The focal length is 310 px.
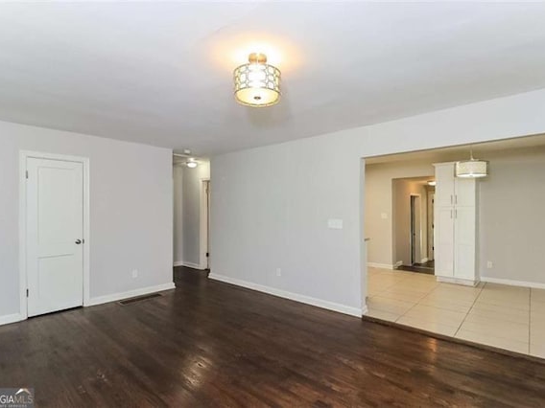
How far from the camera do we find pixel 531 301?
4451 mm

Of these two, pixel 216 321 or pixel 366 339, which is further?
pixel 216 321

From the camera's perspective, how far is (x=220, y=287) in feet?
18.2

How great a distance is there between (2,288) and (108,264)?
123cm

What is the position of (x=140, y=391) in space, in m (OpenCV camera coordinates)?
(-1.03, 1.47, 2.42)

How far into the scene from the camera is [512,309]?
409 centimetres

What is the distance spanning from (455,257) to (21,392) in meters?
6.23

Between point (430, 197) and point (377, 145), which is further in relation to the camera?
point (430, 197)

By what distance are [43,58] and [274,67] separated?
5.41 ft

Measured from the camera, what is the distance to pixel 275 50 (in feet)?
6.79

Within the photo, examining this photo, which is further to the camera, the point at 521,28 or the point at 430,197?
the point at 430,197

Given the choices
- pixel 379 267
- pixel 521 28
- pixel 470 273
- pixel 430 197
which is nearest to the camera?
pixel 521 28

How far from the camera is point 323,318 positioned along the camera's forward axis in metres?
4.02

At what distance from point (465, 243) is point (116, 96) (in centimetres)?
590

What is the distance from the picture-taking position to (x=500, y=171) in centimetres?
557

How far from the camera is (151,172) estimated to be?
5.31 metres

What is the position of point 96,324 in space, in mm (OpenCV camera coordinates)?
(-2173, 1490, 3843)

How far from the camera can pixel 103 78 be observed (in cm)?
253

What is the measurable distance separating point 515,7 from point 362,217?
285 cm

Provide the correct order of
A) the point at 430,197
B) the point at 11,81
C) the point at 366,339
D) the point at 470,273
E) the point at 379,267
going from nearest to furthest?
the point at 11,81, the point at 366,339, the point at 470,273, the point at 379,267, the point at 430,197

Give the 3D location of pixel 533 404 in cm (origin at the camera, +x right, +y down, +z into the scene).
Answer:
(192, 147, 218)

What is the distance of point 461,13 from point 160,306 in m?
4.70

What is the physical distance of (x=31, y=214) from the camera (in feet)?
13.5
